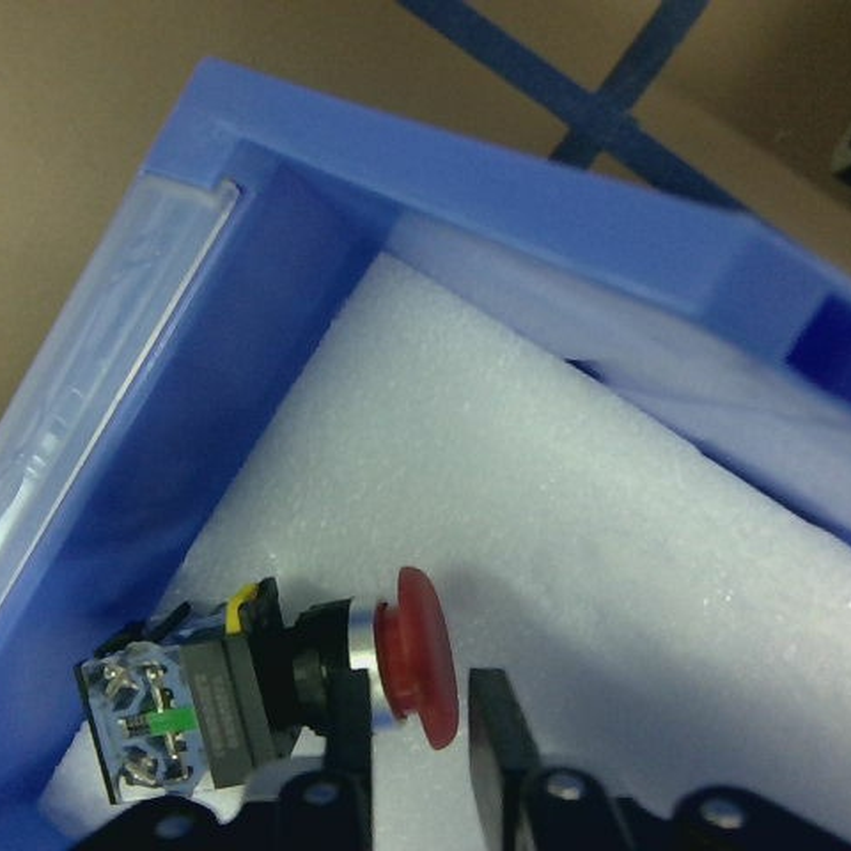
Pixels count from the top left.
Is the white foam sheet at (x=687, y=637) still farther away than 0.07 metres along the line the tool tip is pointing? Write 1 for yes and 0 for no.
0
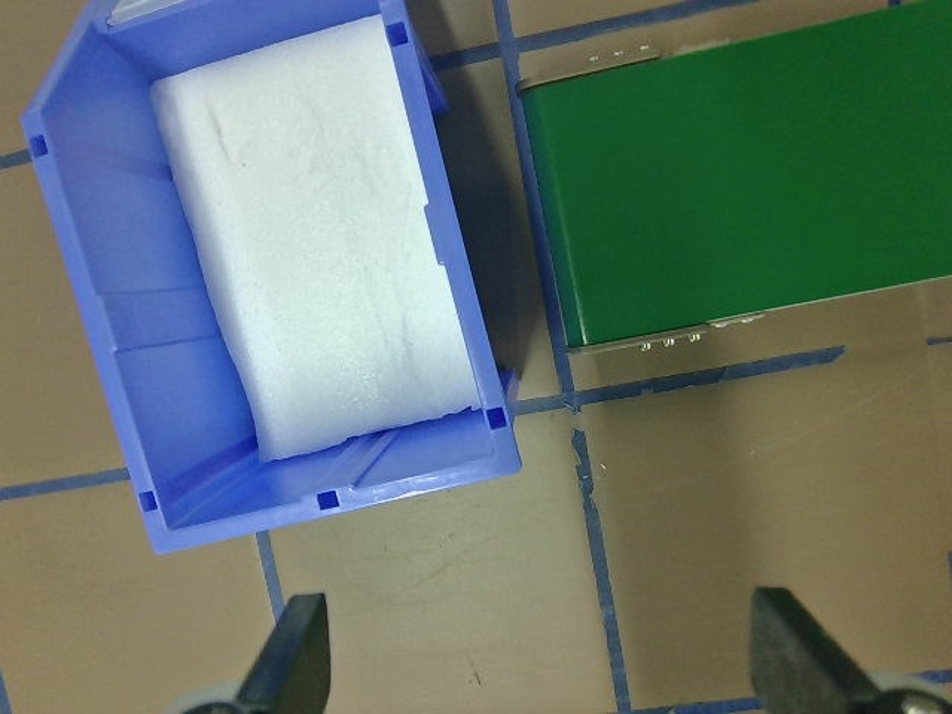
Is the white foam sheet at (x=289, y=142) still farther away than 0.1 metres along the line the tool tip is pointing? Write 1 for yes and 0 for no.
1
